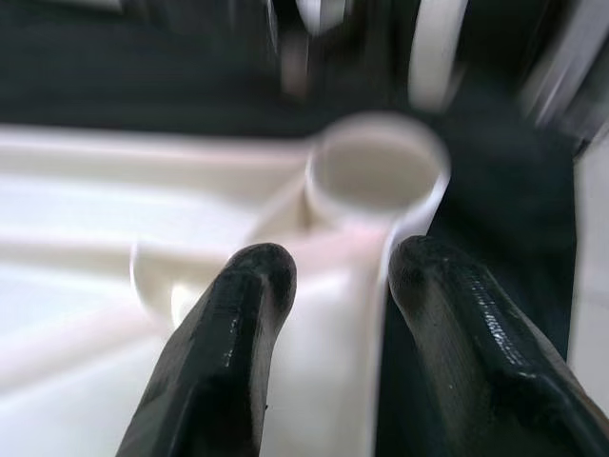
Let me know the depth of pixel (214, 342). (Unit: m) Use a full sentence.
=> Looking through the camera, pixel (214, 342) is about 0.061 meters away.
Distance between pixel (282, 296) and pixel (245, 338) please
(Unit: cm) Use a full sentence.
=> The straight-line distance between pixel (282, 296) and pixel (245, 338) is 2.4 centimeters.
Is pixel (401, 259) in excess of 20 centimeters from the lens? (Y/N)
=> N
